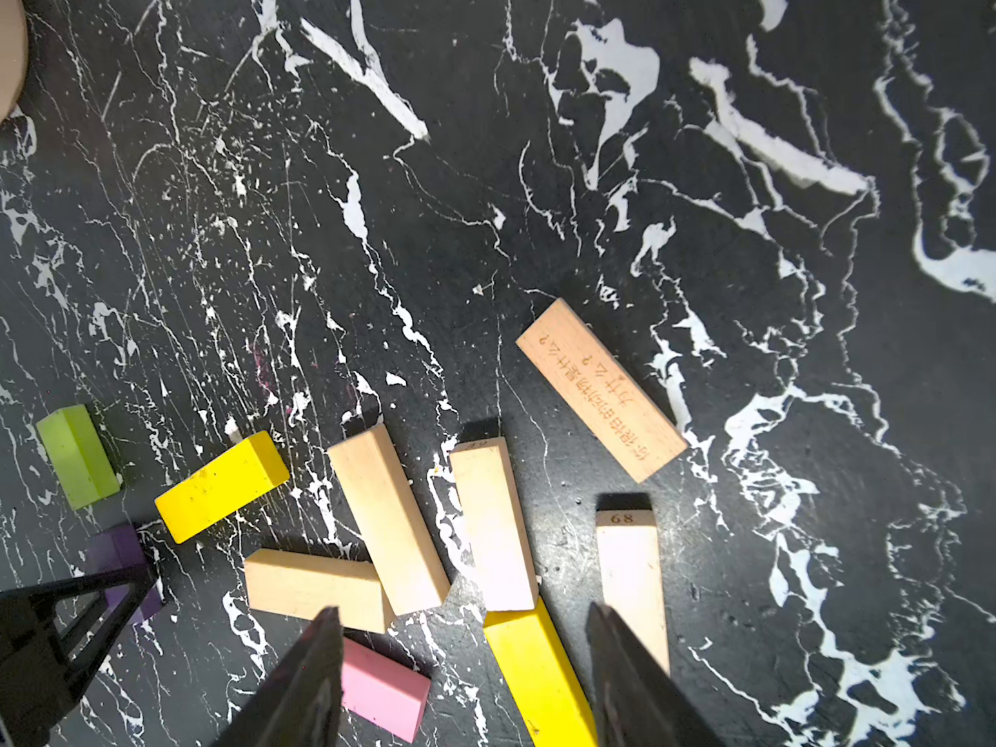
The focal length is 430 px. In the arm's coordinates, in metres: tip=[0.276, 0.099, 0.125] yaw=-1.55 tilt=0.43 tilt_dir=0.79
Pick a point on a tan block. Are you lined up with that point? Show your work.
Tan block: pixel (481, 459)
Spot straight below the gripper: (546, 459)
Error right in the picture ≈ -0.028 m
Error up in the picture ≈ 0.002 m
Picture right, in the arm's axes = (cos(yaw), sin(yaw)) = (cos(-1.55), sin(-1.55)) = (0.021, -1.000)
Picture up, in the arm's axes = (-sin(yaw), cos(yaw)) = (1.000, 0.021)
Move = error right × picture right + error up × picture up = -0.028 × (0.021, -1.000) + 0.002 × (1.000, 0.021) = (0.001, 0.028) m
New position = tip + move = (0.276, 0.099) + (0.001, 0.028) = (0.277, 0.127) m
Distance to move = √(0.001² + 0.028²) = 0.028 m
Lined up (within 0.02 m)? 0.028 ≥ 0.02, so no
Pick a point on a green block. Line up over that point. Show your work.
Green block: pixel (68, 434)
Spot straight below the gripper: (546, 459)
Error right in the picture ≈ -0.302 m
Error up in the picture ≈ -0.013 m (as if seen from straight overhead; perspective puts the point's pixel above the landing spot)
Picture right, in the arm's axes = (cos(yaw), sin(yaw)) = (cos(-1.55), sin(-1.55)) = (0.021, -1.000)
Picture up, in the arm's axes = (-sin(yaw), cos(yaw)) = (1.000, 0.021)
Move = error right × picture right + error up × picture up = -0.302 × (0.021, -1.000) + (-0.013) × (1.000, 0.021) = (-0.019, 0.302) m
New position = tip + move = (0.276, 0.099) + (-0.019, 0.302) = (0.257, 0.401) m
Distance to move = √((-0.019)² + 0.302²) = 0.303 m
Already lined up (within 0.02 m)? 0.303 ≥ 0.02, so no
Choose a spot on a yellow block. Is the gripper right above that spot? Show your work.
Yellow block: pixel (249, 469)
Spot straight below the gripper: (546, 459)
Error right in the picture ≈ -0.160 m
Error up in the picture ≈ -0.019 m
Picture right, in the arm's axes = (cos(yaw), sin(yaw)) = (cos(-1.55), sin(-1.55)) = (0.021, -1.000)
Picture up, in the arm's axes = (-sin(yaw), cos(yaw)) = (1.000, 0.021)
Move = error right × picture right + error up × picture up = -0.160 × (0.021, -1.000) + (-0.019) × (1.000, 0.021) = (-0.022, 0.160) m
New position = tip + move = (0.276, 0.099) + (-0.022, 0.160) = (0.254, 0.259) m
Distance to move = √((-0.022)² + 0.160²) = 0.162 m
Lined up (within 0.02 m)? 0.162 ≥ 0.02, so no
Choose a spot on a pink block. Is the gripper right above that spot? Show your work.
Pink block: pixel (386, 689)
Spot straight below the gripper: (546, 459)
Error right in the picture ≈ -0.080 m
Error up in the picture ≈ -0.126 m
Picture right, in the arm's axes = (cos(yaw), sin(yaw)) = (cos(-1.55), sin(-1.55)) = (0.021, -1.000)
Picture up, in the arm's axes = (-sin(yaw), cos(yaw)) = (1.000, 0.021)
Move = error right × picture right + error up × picture up = -0.080 × (0.021, -1.000) + (-0.126) × (1.000, 0.021) = (-0.128, 0.077) m
New position = tip + move = (0.276, 0.099) + (-0.128, 0.077) = (0.148, 0.176) m
Distance to move = √((-0.128)² + 0.077²) = 0.149 m
Lined up (within 0.02 m)? 0.149 ≥ 0.02, so no
